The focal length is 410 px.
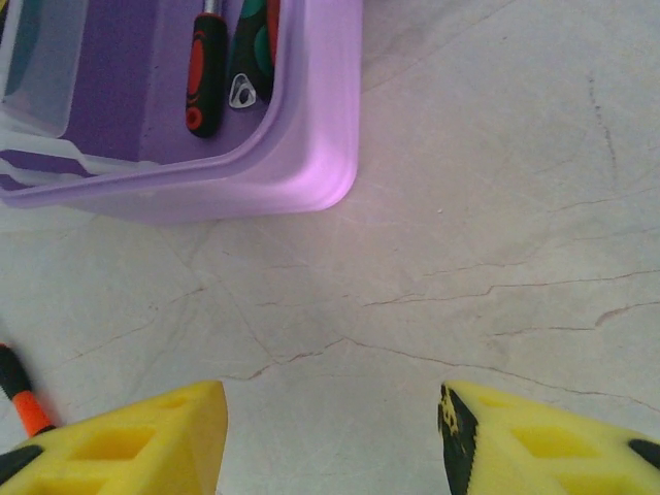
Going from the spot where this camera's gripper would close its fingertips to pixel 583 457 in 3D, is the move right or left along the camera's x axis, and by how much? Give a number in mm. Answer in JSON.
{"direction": "right", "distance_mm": 39}

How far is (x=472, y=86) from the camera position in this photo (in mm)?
165

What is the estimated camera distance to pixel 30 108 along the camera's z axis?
0.142m

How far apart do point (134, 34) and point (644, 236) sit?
11.05 inches

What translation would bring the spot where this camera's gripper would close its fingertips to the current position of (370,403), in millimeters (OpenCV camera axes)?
(17, 26, 67)

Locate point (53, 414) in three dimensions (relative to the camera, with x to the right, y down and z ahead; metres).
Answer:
(-0.161, 0.098, 0.238)

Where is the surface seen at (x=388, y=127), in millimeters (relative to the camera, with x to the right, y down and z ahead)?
(28, -53, 178)

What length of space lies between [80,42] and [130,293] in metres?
0.128

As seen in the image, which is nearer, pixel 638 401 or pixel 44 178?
pixel 638 401

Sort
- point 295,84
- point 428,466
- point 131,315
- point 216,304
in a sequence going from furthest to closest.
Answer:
point 131,315, point 216,304, point 428,466, point 295,84

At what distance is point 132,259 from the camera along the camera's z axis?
0.233 meters

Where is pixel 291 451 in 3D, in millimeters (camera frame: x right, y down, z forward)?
(-14, 86, 171)

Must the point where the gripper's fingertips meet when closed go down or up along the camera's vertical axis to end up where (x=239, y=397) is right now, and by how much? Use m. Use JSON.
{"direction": "down", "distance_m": 0.034}

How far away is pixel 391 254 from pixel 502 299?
46 mm

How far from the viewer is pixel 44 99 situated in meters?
0.147

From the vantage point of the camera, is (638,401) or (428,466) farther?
(428,466)

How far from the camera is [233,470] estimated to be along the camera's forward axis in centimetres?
18.1

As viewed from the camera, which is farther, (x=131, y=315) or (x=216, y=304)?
(x=131, y=315)

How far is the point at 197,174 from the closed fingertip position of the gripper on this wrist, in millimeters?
77

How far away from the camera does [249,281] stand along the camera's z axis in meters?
0.195

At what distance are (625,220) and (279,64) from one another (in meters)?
0.123

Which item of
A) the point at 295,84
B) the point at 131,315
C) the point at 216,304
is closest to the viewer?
the point at 295,84

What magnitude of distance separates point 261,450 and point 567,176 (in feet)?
0.543

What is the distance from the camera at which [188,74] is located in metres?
0.236

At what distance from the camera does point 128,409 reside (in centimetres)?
7.5

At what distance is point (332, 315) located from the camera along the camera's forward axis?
174 mm

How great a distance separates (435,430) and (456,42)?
157 millimetres
